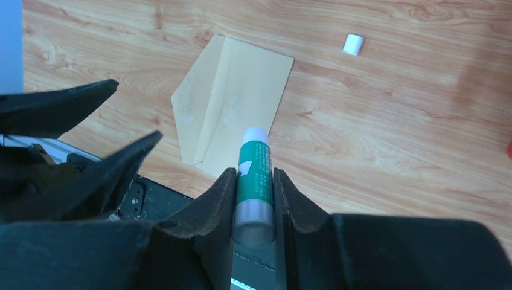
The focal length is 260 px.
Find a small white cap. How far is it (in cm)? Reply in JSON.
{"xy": [352, 44], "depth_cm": 32.6}
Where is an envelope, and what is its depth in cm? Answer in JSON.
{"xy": [235, 97], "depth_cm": 40.5}
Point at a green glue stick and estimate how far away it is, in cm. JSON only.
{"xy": [255, 164], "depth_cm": 13.7}
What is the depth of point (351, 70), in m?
0.346
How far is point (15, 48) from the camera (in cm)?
55.2
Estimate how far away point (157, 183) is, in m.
0.493
